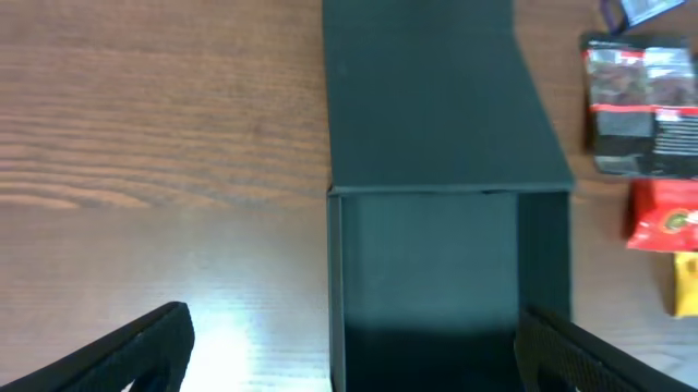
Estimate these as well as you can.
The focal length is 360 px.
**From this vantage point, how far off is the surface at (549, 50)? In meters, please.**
0.375 m

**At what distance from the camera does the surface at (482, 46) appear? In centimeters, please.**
35.3 cm

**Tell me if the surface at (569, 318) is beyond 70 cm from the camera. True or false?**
False

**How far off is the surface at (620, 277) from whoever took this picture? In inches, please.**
15.2 in

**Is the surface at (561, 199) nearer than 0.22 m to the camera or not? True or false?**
False

